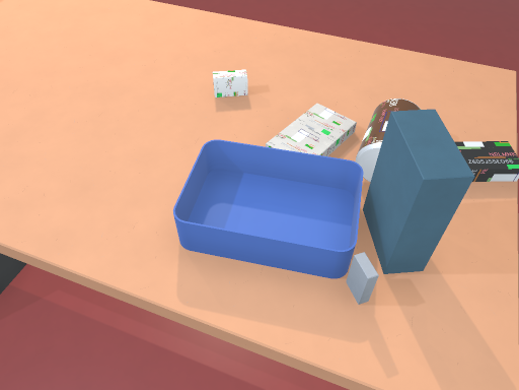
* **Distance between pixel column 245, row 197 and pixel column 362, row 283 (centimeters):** 20 centimetres
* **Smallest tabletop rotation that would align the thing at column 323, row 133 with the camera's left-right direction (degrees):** 49 degrees
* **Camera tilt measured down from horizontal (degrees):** 49 degrees
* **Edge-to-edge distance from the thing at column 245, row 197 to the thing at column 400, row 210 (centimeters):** 1 centimetre
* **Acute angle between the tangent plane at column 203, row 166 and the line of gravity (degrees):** 0 degrees
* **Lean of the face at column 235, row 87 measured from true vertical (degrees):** 0 degrees
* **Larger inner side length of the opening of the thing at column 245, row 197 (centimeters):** 20 centimetres
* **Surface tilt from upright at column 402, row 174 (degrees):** 0 degrees
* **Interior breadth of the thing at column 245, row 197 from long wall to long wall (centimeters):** 14 centimetres
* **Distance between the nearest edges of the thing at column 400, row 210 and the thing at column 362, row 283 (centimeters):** 3 centimetres
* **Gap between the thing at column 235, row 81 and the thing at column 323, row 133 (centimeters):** 11 centimetres
